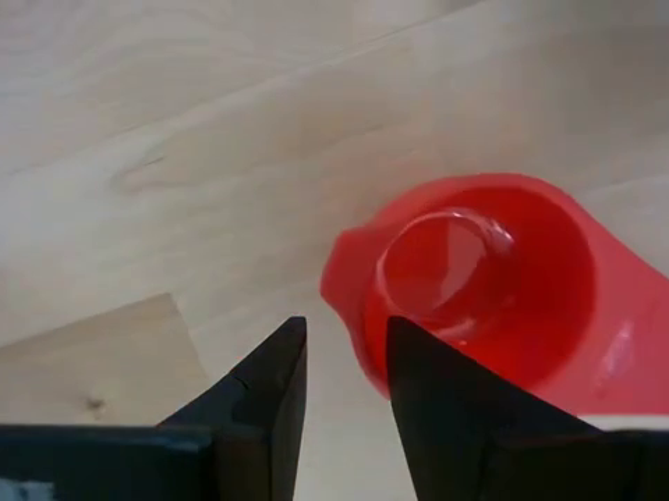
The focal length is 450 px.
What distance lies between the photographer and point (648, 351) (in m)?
0.138

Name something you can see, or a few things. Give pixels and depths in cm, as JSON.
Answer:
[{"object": "red cup", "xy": [480, 285], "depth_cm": 13.8}]

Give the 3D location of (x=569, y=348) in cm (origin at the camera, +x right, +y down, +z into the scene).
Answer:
(6.5, 2.7, 12.9)

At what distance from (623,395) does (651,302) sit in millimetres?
29

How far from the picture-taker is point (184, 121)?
12.3cm

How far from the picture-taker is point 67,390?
14.2 centimetres

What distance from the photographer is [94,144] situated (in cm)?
12.3

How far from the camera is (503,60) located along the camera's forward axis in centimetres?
12.4

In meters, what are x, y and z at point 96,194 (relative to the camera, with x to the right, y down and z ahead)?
(-0.069, -0.016, 0.126)

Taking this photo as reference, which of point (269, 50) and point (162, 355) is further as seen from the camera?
point (162, 355)

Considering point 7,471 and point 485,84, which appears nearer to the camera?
point 7,471

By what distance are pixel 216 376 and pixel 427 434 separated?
8.4cm

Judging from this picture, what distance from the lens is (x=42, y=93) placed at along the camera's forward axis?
0.389ft

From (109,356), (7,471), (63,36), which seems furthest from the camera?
(109,356)

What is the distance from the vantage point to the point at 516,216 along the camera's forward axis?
12.9cm

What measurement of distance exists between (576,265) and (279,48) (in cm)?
9.9

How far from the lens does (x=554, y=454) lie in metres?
0.047

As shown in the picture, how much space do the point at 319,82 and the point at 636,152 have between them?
91 mm
